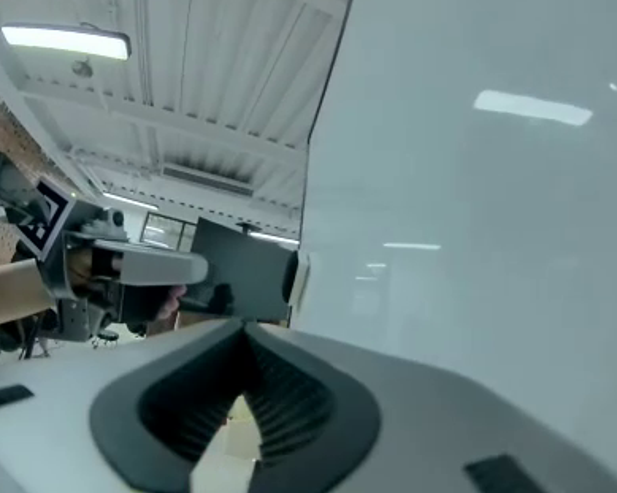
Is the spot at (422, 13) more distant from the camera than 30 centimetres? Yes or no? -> No
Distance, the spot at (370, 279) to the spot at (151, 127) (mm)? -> Roughly 3166 millimetres
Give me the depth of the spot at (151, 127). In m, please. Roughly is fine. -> Roughly 2.25 metres
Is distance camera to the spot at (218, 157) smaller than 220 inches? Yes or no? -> Yes
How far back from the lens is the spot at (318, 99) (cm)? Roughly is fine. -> Roughly 195 centimetres
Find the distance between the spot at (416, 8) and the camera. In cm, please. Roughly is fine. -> Roughly 14 centimetres
